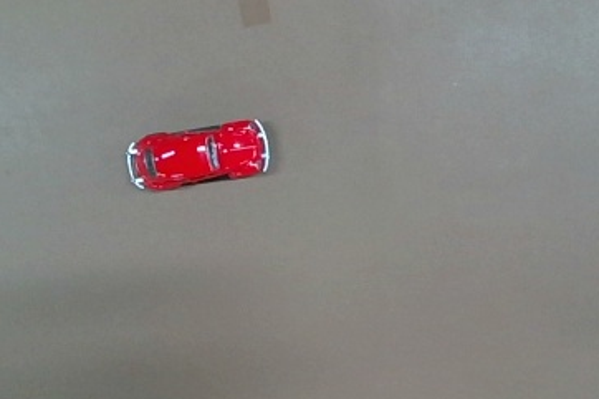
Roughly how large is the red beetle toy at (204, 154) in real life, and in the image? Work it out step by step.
Real size: about 11.8 cm
Opposite edges: (127, 167), (268, 145)
Size in pixels = sqrt((268 - 127)^2 + (167 - 145)^2) = 143 px
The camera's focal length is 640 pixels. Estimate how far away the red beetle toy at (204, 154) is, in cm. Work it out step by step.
Distance = focal length * real size / size in pixels = 640 * 11.8 / 143 = 52.8 cm
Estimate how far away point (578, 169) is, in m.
0.541
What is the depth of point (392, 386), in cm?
57.2
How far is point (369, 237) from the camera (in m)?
0.552
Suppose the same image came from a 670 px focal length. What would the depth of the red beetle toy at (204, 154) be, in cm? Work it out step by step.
Distance = focal length * real size / size in pixels = 670 * 11.8 / 143 = 55.3 cm
